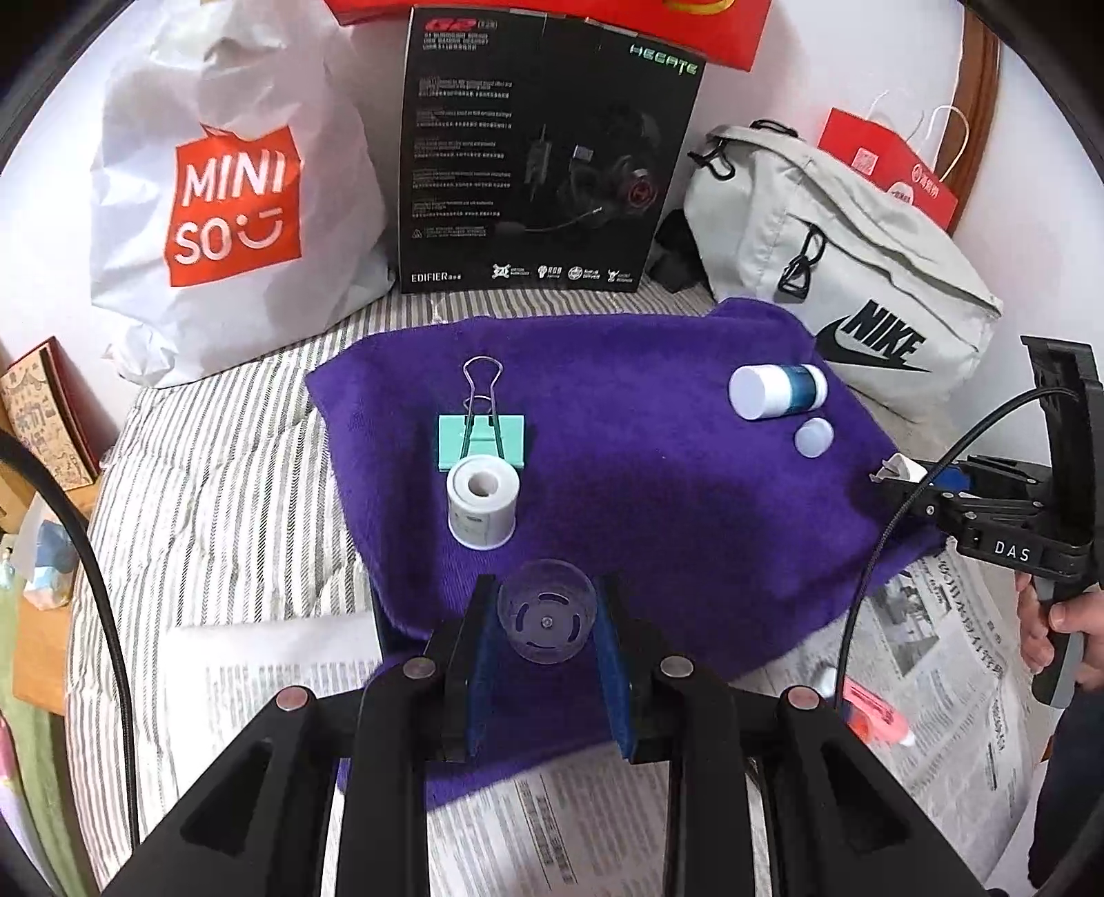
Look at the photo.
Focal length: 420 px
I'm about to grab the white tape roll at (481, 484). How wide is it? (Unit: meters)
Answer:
0.025 m
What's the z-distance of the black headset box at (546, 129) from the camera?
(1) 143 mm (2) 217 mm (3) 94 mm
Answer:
(2)
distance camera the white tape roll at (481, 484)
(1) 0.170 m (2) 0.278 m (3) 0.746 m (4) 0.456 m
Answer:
(1)
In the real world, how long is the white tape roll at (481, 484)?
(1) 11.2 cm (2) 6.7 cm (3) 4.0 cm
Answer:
(3)
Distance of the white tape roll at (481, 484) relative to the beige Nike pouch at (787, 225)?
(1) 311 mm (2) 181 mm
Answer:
(1)
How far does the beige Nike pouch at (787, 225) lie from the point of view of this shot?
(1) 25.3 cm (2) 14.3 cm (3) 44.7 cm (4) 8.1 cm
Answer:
(1)
